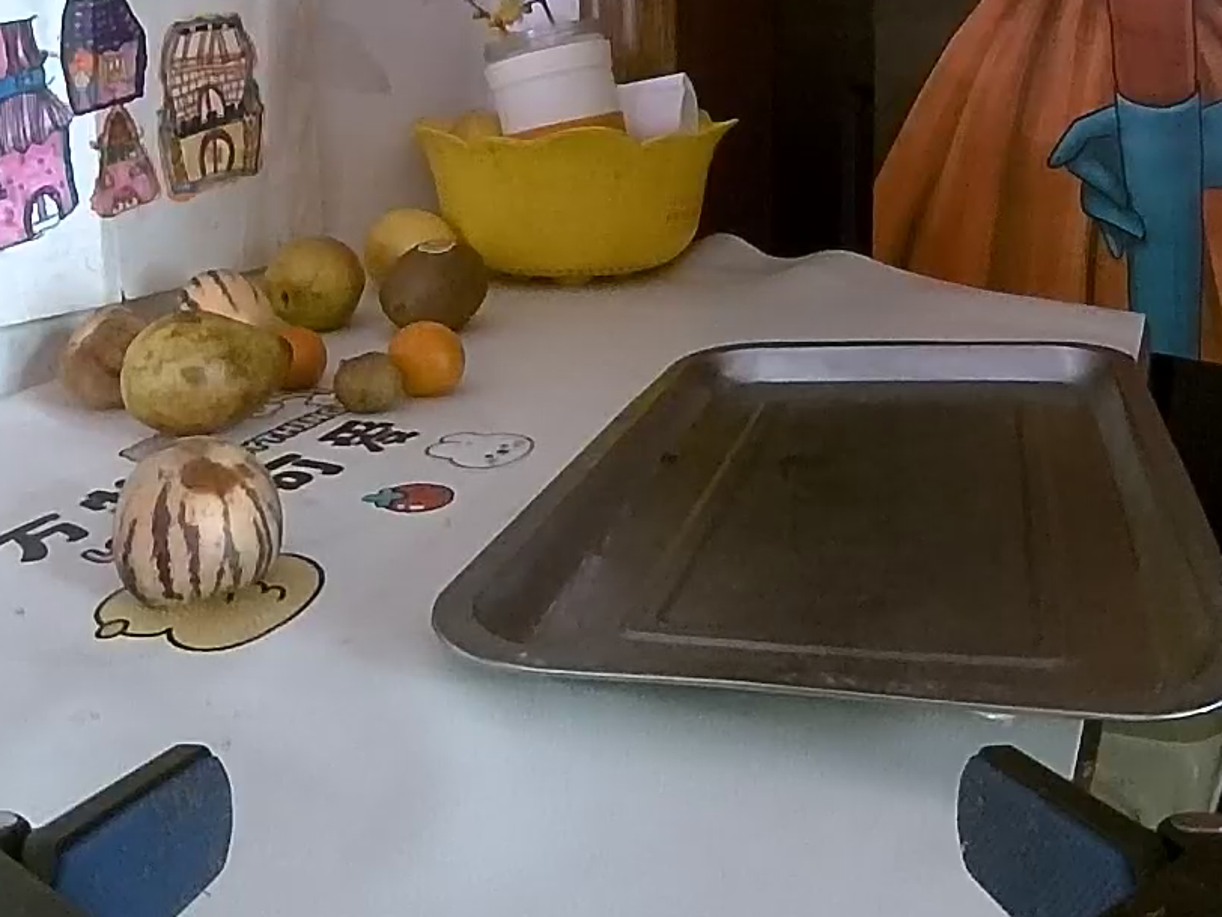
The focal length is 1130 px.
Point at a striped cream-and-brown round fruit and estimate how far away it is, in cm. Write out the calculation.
Location: (200, 503)
Edge pixels: (180, 441), (211, 599)
Size in the image = sqrt((211 - 180)^2 + (599 - 441)^2) = 161 px
Physical size: about 4.6 cm
Distance = focal length * physical size / size in the image = 1130 * 4.6 / 161 = 32.3 cm
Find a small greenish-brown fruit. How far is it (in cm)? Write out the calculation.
Location: (443, 279)
Edge pixels: (383, 281), (488, 287)
Size in the image = sqrt((488 - 383)^2 + (287 - 281)^2) = 105 px
Physical size: about 5.7 cm
Distance = focal length * physical size / size in the image = 1130 * 5.7 / 105 = 61.3 cm
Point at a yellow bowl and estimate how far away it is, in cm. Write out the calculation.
Location: (577, 205)
Edge pixels: (440, 202), (703, 200)
Size in the image = sqrt((703 - 440)^2 + (202 - 200)^2) = 263 px
Physical size: about 16.7 cm
Distance = focal length * physical size / size in the image = 1130 * 16.7 / 263 = 71.8 cm
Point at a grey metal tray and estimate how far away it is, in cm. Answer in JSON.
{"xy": [960, 524], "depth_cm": 34.8}
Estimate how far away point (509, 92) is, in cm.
68.7
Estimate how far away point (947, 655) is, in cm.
27.7
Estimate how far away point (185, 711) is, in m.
0.263
